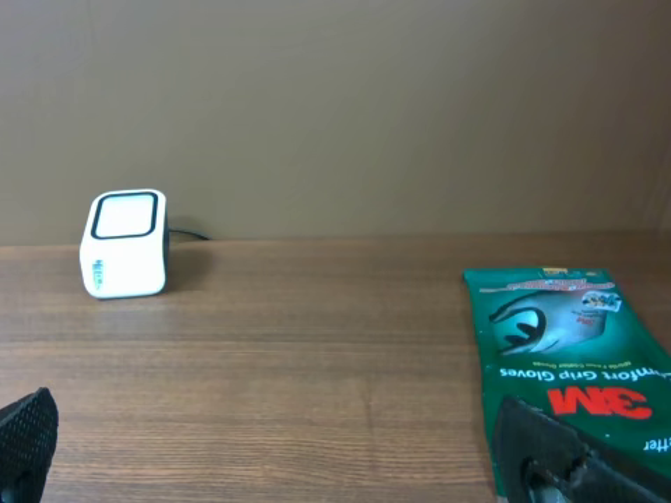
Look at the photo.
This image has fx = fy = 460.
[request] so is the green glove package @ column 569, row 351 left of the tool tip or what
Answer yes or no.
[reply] No
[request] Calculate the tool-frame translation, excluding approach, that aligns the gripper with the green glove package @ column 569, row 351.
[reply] Move the gripper 243 millimeters right and 160 millimeters down.
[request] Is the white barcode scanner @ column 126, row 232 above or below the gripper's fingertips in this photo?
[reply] The white barcode scanner @ column 126, row 232 appears above the gripper's fingertips in the photo.
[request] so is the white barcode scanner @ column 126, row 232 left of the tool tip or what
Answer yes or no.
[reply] Yes
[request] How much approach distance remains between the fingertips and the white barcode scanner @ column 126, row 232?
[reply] 397 millimeters or so.
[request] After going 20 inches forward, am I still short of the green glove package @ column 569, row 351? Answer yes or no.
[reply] No
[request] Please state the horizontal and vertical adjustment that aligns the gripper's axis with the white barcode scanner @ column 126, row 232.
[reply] Shift 169 millimeters left and 122 millimeters down.
